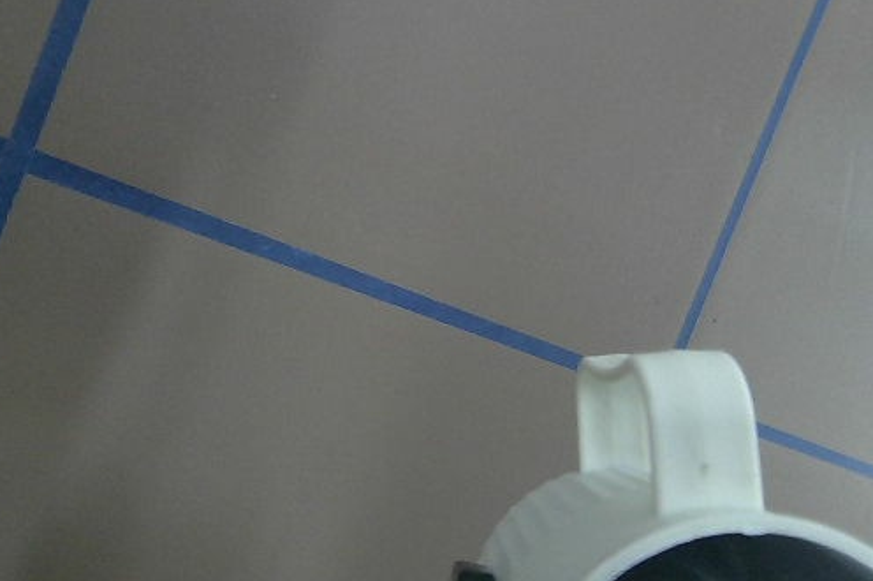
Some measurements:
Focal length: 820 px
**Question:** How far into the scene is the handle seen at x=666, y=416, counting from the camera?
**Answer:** approx. 15.4 cm

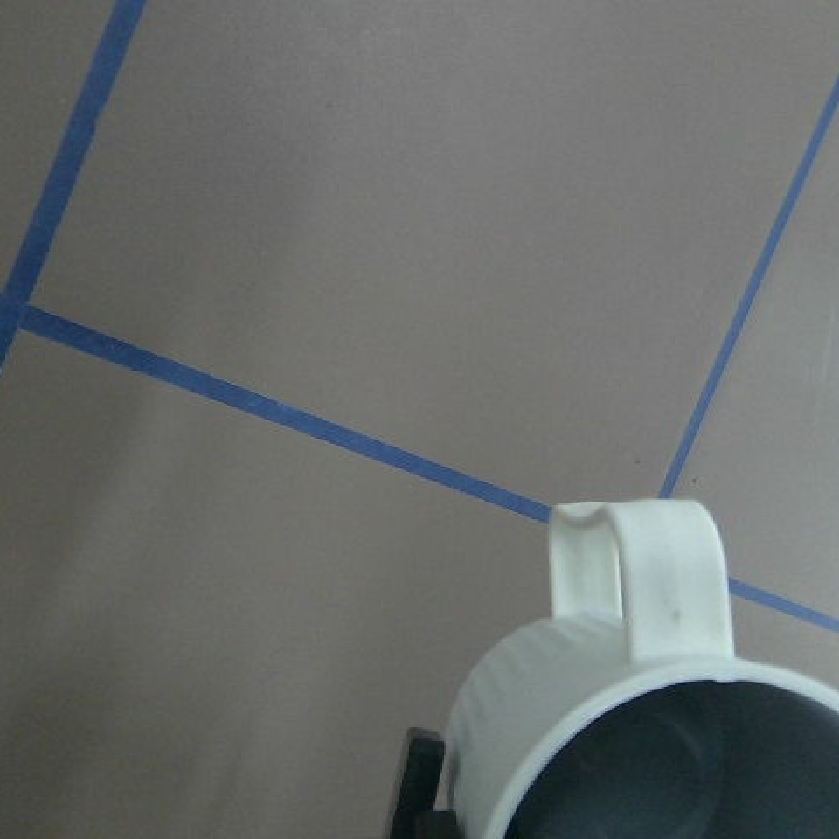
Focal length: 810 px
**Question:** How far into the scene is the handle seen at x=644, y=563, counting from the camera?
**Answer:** approx. 15.9 cm

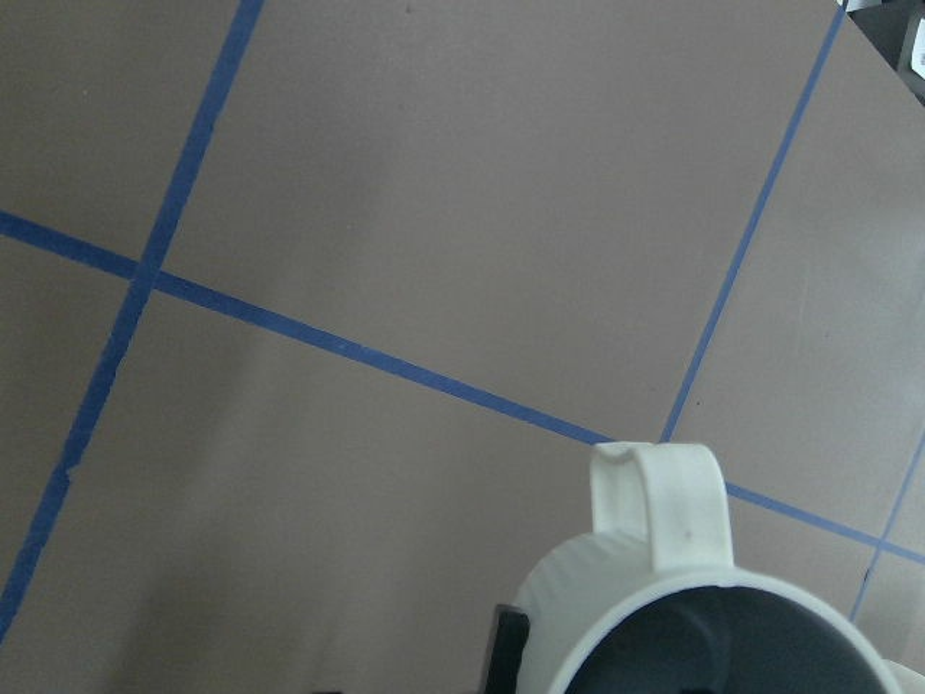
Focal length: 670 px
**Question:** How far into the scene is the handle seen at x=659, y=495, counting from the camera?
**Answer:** approx. 16.1 cm

